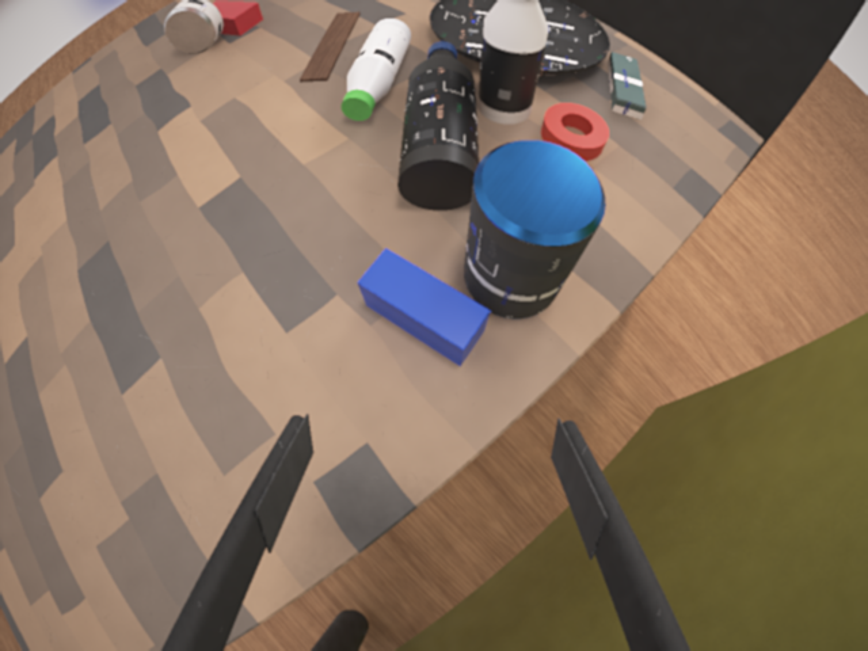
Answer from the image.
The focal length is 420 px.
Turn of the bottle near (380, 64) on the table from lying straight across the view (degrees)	80°
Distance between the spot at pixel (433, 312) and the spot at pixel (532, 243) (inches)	3 inches
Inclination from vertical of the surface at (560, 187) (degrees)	90°
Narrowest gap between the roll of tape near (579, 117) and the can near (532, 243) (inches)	4 inches
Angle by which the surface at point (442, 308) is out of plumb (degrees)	90°
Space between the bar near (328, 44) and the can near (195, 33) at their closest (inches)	6 inches
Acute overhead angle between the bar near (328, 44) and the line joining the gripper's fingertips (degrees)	85°
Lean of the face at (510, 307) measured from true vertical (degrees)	0°
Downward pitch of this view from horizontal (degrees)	70°
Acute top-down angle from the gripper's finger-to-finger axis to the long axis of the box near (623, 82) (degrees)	78°
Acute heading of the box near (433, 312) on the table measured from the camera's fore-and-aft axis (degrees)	54°
